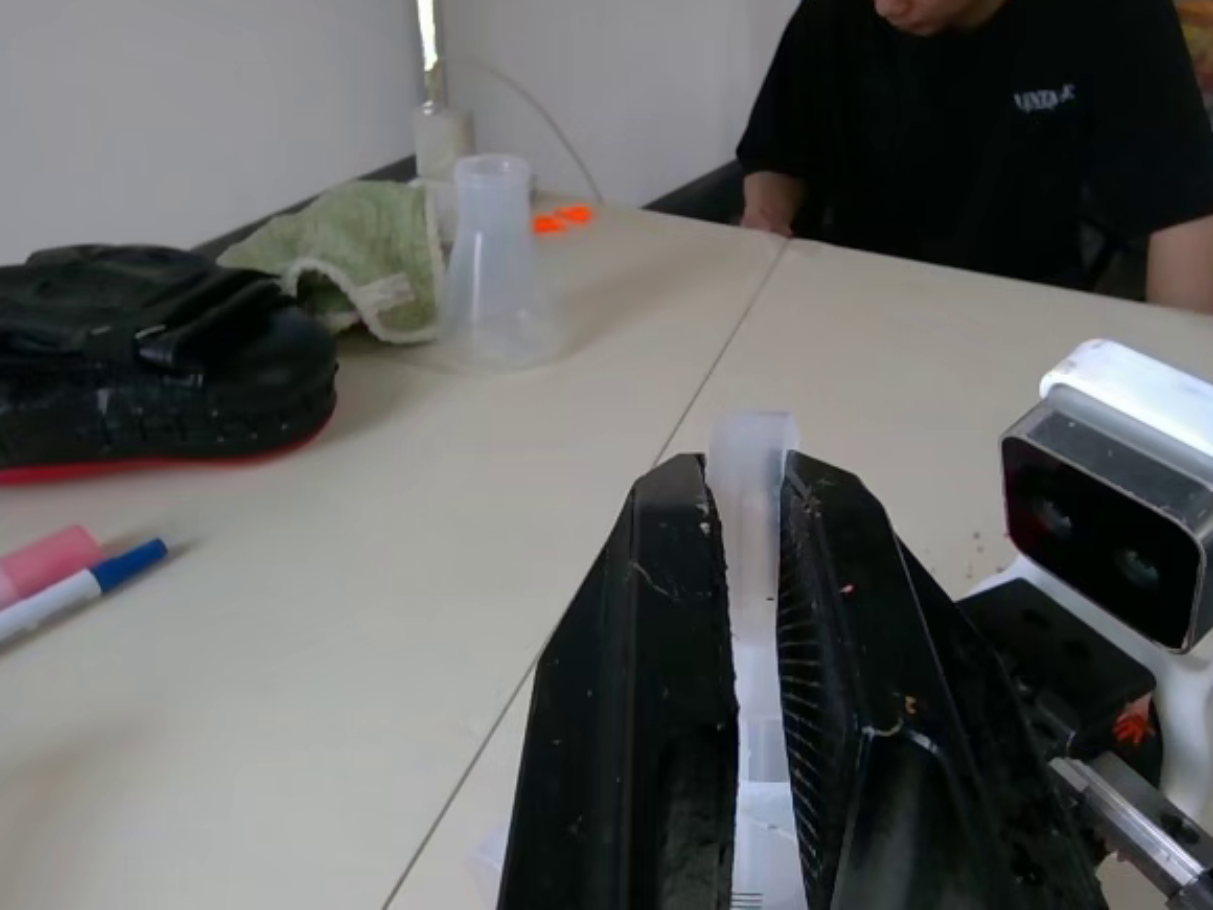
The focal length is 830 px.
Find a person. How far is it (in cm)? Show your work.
Pixel: (992, 74)
Edges: (776, 48), (1210, 127)
Size in pixels = √((1210 − 776)² + (127 − 48)²) = 441 px
Physical size ≈ 49.5 cm
Depth = focal length × physical size ÷ size in pixels = 830 × 49.5 ÷ 441 = 93.2 cm
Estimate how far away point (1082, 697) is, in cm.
15.7
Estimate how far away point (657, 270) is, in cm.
71.6
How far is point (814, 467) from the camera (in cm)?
9.1
